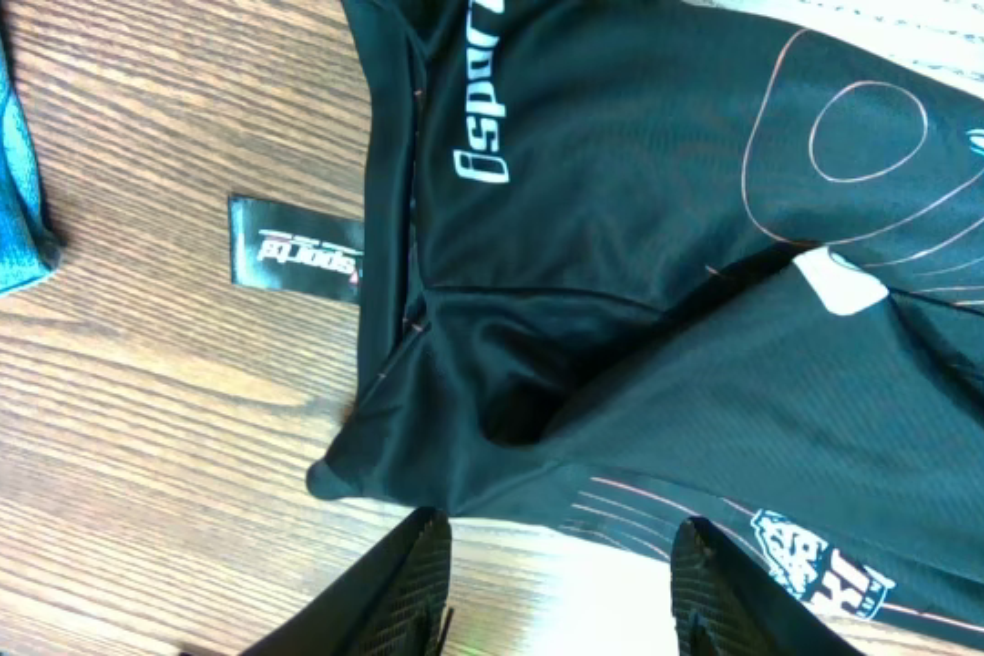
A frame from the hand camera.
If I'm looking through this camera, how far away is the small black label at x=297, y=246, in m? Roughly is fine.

0.19 m

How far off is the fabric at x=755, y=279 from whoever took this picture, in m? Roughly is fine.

0.17 m

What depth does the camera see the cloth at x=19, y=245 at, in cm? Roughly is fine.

18 cm

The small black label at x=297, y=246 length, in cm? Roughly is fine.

4 cm

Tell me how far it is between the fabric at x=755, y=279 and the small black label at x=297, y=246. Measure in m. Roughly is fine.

0.14 m

